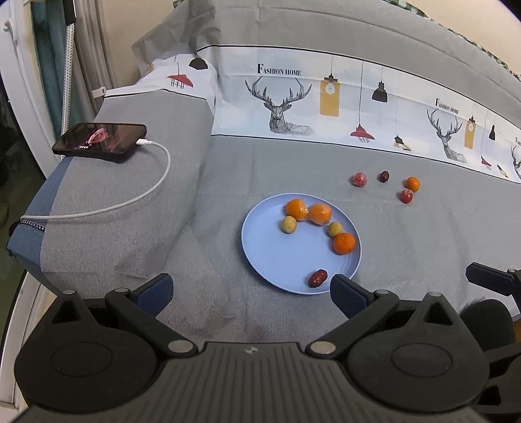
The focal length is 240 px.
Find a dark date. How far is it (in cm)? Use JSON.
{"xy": [383, 176], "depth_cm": 51.3}
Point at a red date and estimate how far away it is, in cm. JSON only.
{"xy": [317, 278], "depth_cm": 34.0}
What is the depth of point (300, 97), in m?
0.643
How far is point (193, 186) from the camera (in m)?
0.369
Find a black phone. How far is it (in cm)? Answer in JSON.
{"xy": [101, 142], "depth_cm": 29.0}
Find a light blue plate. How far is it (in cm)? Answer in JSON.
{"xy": [280, 260], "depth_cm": 37.7}
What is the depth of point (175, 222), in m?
0.315
